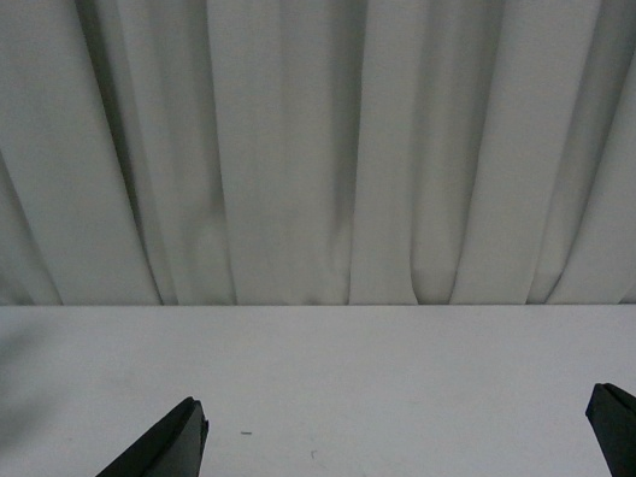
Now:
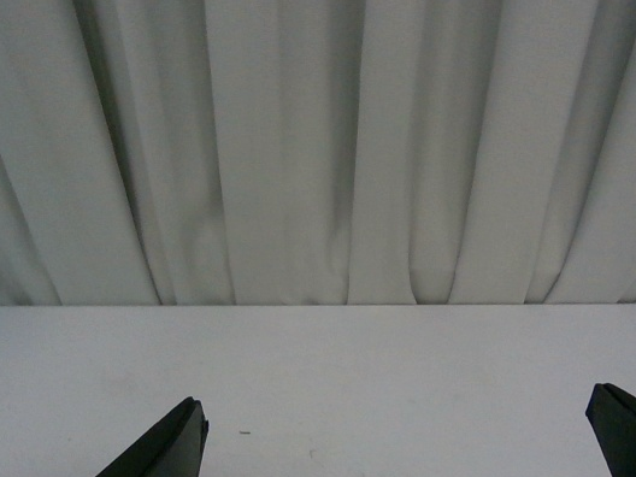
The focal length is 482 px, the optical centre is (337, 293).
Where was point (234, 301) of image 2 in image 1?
[235, 301]
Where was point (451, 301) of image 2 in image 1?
[452, 302]
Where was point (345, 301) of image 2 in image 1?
[346, 301]
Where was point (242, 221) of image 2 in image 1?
[244, 220]
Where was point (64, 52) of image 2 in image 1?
[66, 51]
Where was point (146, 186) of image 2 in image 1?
[147, 185]
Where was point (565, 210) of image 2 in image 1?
[567, 210]
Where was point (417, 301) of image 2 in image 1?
[419, 301]
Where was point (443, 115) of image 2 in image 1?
[446, 115]
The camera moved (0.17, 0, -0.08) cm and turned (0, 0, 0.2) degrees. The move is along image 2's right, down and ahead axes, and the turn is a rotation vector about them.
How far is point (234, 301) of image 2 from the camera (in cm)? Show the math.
Same point in image 1: (235, 301)
Lens distortion: small
Without the rotation = (235, 301) rotated by (0, 0, -0.2) degrees = (235, 301)
Disparity in x = 235 - 234 = 1 px, too small to triangulate
Depth ~ 62.1 cm
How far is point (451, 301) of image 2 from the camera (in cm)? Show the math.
Same point in image 1: (452, 302)
Lens distortion: small
Without the rotation = (452, 302) rotated by (0, 0, -0.2) degrees = (452, 302)
Disparity in x = 452 - 451 = 1 px, too small to triangulate
Depth ~ 61.1 cm
